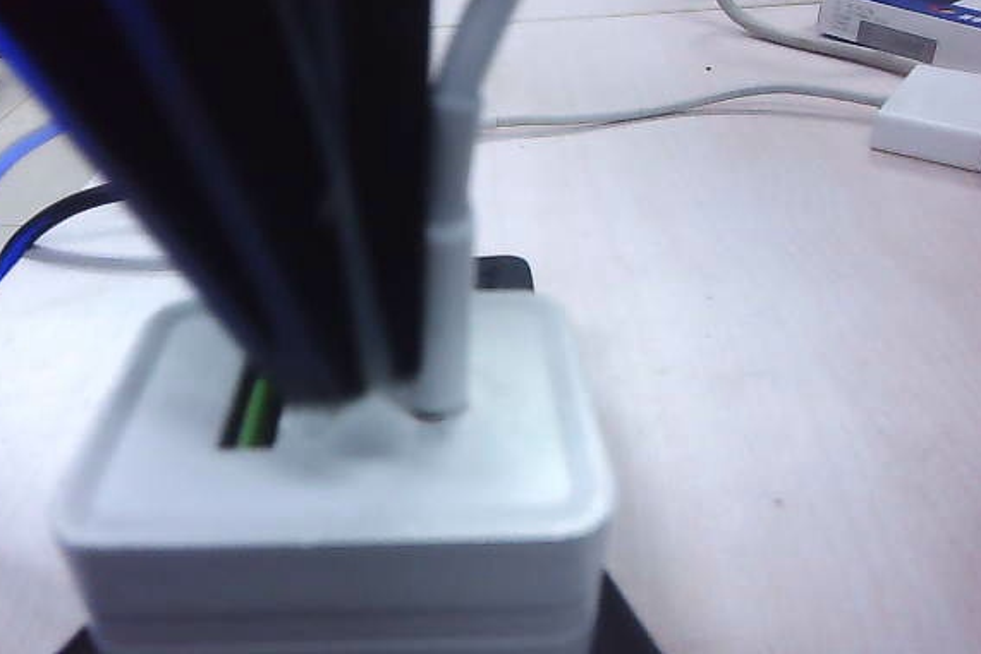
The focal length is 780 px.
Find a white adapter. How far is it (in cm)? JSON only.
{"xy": [382, 532], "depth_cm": 6.3}
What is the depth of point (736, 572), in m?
0.165
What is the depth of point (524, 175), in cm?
31.5
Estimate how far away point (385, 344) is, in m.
0.066
